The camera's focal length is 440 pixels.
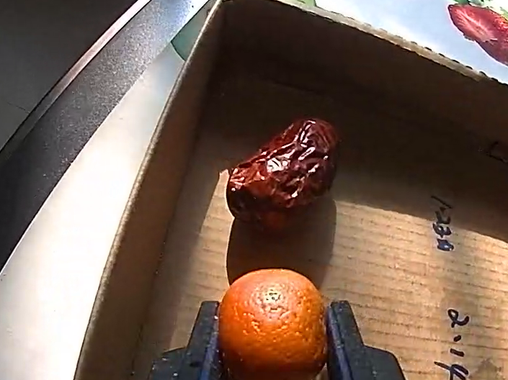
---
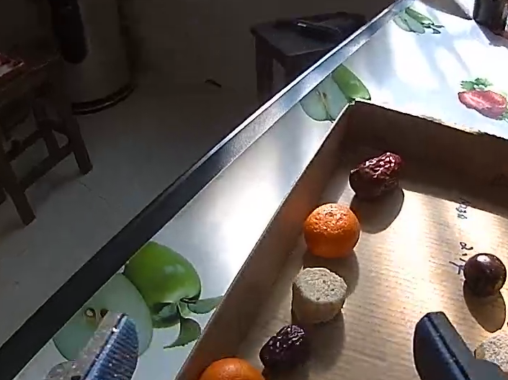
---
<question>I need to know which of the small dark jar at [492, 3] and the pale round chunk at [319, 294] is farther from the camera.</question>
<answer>The small dark jar.</answer>
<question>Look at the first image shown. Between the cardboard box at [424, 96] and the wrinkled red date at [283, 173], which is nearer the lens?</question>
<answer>The wrinkled red date.</answer>
